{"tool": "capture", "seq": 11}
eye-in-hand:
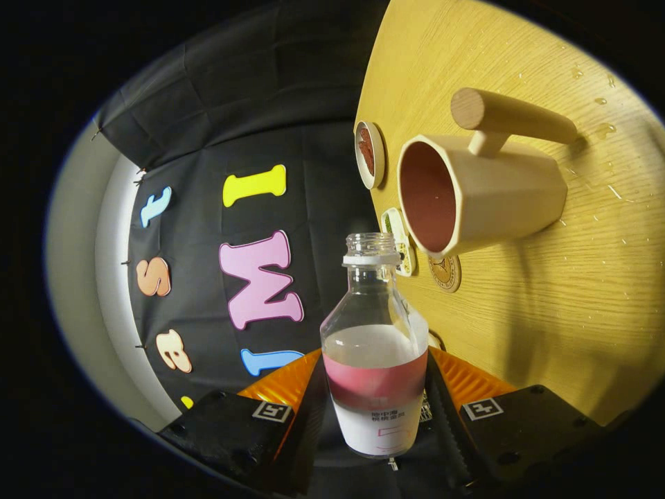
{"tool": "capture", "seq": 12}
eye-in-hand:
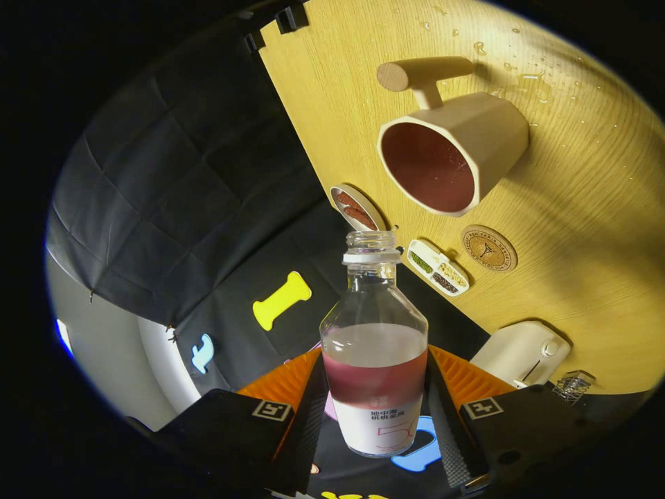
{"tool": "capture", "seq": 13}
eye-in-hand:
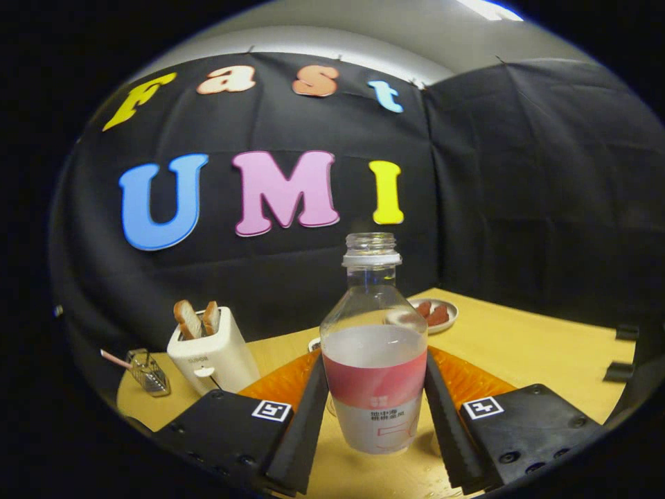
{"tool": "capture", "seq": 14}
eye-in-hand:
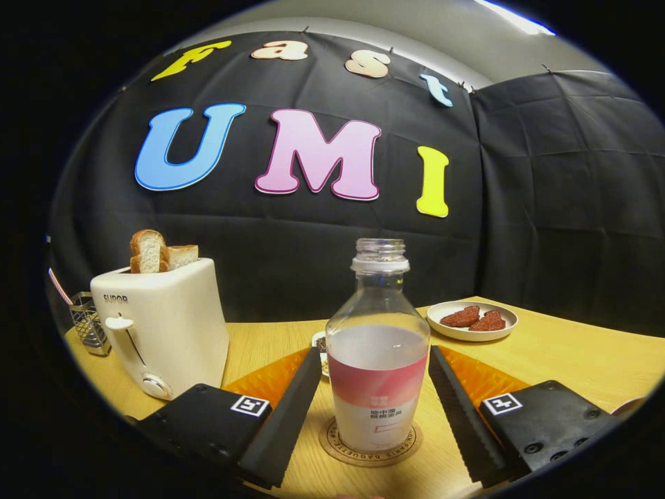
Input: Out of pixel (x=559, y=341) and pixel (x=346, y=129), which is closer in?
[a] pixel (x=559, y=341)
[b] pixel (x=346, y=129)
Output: a
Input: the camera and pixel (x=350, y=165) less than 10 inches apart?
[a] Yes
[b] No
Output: b
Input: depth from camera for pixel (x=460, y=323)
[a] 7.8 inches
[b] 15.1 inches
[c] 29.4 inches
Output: b
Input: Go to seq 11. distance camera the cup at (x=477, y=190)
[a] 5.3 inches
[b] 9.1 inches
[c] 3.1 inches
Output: c
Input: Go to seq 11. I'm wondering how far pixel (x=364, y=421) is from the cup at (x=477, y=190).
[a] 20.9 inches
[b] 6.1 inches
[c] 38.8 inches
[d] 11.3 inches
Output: b
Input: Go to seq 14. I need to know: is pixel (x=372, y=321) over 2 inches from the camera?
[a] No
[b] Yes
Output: b
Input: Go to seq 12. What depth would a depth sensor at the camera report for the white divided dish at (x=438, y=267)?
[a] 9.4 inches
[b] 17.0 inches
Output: b
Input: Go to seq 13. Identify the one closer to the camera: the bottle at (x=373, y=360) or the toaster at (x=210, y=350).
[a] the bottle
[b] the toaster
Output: a
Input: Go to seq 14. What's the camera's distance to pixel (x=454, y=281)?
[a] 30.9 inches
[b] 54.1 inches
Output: a
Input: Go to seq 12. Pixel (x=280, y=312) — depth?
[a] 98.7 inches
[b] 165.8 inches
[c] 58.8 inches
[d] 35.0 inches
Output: d
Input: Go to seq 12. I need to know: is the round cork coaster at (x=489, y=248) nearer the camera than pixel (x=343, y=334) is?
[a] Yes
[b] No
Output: b
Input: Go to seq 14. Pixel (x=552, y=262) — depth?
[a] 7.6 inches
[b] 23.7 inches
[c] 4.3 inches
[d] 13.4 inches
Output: b
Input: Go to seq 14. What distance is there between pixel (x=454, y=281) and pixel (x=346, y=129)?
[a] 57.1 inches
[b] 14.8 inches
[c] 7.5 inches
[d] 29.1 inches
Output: d
